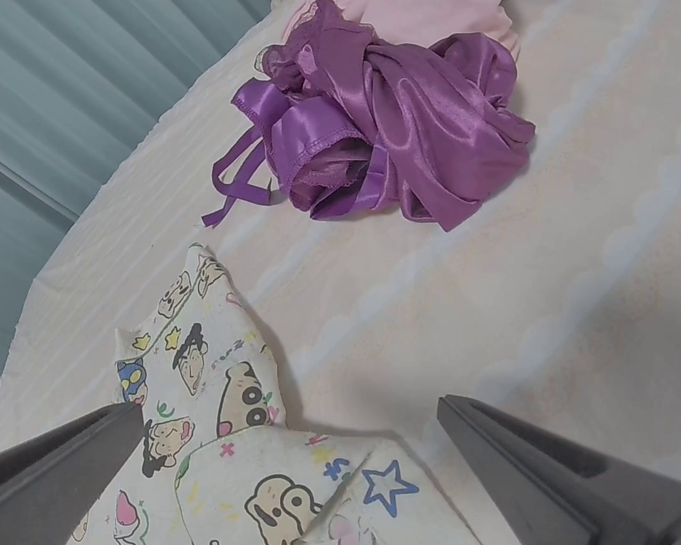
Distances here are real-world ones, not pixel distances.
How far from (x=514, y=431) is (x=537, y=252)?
10.9 cm

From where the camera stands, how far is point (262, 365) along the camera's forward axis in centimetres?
18.2

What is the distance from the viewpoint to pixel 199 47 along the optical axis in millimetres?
1063

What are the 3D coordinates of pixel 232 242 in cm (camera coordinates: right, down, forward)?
(-10.1, -2.7, 29.2)

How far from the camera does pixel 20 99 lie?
78.7 centimetres

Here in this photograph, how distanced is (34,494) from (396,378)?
150 millimetres

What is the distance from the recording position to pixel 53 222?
1143mm

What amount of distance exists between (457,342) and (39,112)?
5.210ft

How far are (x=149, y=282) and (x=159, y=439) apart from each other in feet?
0.69

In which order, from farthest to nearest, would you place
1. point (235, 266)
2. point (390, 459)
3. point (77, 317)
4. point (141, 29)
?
point (141, 29)
point (77, 317)
point (235, 266)
point (390, 459)

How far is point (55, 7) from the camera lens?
2.198ft

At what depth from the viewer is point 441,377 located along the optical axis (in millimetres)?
151

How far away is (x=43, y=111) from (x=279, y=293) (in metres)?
1.46

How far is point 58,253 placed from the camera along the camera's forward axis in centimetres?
89.0

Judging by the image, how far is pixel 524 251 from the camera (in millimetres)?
158

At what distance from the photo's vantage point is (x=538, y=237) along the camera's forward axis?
15.7cm

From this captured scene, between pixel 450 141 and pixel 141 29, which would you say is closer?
pixel 450 141

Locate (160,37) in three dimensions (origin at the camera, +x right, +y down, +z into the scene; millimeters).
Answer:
(-685, -935, 960)

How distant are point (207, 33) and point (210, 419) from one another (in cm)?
145.2

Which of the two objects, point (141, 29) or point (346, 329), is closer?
point (346, 329)

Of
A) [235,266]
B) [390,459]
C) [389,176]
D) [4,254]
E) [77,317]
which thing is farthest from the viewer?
[4,254]

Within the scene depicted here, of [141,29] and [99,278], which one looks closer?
[99,278]

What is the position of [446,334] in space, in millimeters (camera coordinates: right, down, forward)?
(53, 30, 160)
